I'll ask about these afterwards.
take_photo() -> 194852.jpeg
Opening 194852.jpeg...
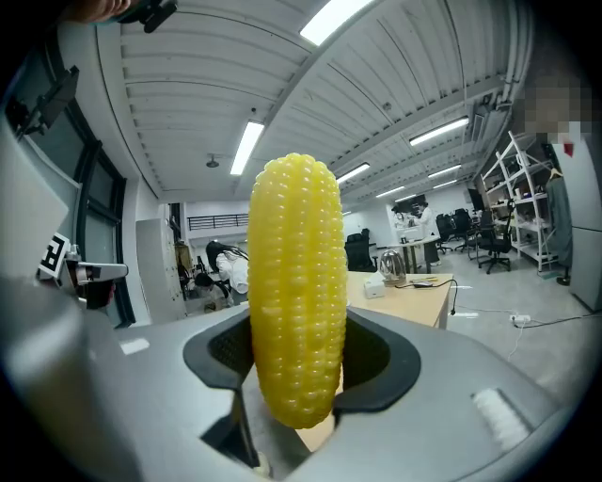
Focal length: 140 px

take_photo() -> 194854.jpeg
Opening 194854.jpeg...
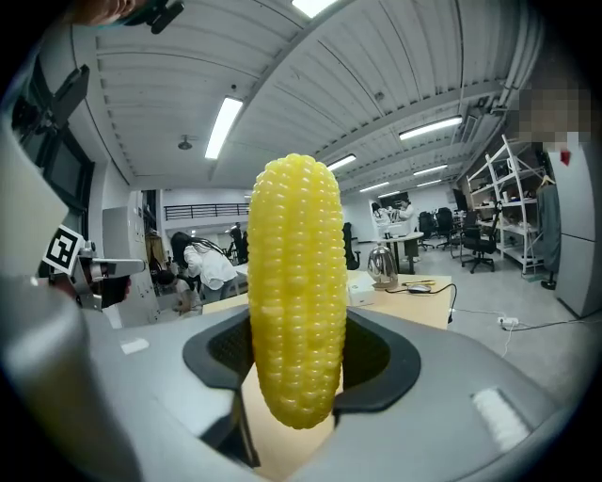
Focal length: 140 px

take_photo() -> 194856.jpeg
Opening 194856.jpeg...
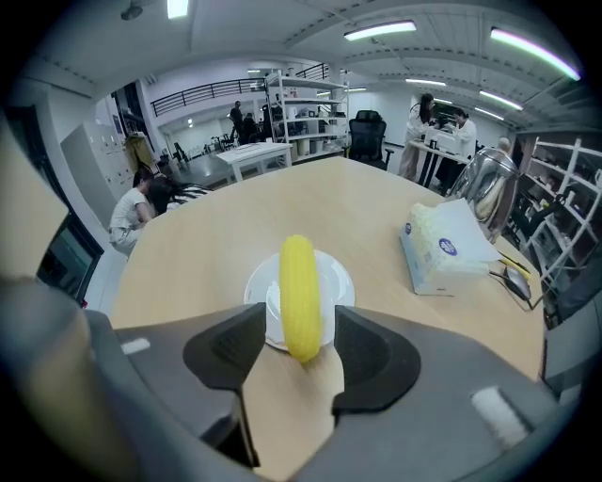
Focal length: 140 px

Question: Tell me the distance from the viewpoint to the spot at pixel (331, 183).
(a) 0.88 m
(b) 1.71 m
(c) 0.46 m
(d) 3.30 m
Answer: (c)

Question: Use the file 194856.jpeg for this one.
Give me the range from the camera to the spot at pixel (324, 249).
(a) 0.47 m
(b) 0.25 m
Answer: (b)

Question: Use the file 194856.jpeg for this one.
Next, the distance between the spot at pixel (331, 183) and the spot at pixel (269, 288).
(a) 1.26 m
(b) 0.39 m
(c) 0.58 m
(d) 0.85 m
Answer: (b)

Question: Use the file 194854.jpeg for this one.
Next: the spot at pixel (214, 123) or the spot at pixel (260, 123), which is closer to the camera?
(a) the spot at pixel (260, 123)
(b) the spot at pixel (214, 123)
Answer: (b)

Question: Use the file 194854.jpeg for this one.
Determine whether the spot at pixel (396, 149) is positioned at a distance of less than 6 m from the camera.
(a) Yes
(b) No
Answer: (a)

